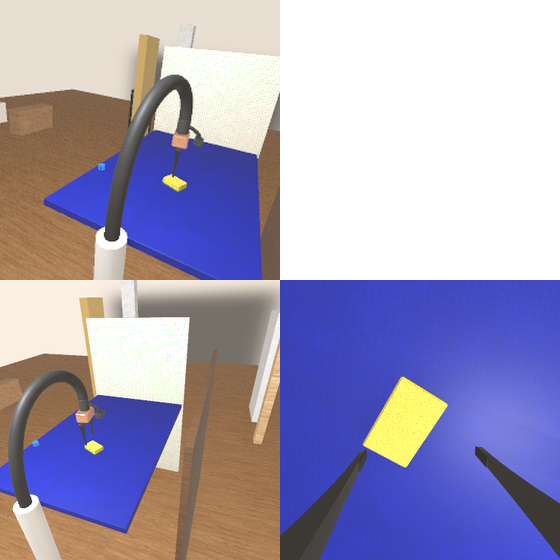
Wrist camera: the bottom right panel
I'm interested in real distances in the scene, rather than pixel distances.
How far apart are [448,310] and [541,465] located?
0.228m

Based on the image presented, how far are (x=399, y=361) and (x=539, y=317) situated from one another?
0.511 feet

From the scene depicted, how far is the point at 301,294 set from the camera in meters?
0.170

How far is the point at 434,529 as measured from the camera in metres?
0.263

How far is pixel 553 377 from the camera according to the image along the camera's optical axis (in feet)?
0.697

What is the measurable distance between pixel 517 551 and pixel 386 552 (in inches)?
8.15

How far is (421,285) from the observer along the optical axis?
0.177 m

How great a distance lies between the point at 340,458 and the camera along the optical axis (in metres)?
0.221

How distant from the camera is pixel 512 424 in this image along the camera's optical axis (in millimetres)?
225

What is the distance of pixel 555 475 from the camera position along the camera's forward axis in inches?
9.84

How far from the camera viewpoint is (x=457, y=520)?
0.261 m

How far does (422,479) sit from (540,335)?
219 mm

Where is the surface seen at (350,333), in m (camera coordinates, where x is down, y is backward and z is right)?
(-0.093, -0.183, -0.076)

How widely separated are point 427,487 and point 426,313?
0.213 m

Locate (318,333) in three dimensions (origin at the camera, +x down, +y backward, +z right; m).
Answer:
(-0.093, -0.180, -0.109)

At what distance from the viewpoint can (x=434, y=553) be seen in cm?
27.6

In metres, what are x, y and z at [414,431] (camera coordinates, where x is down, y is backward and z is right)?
(0.012, -0.187, -0.007)
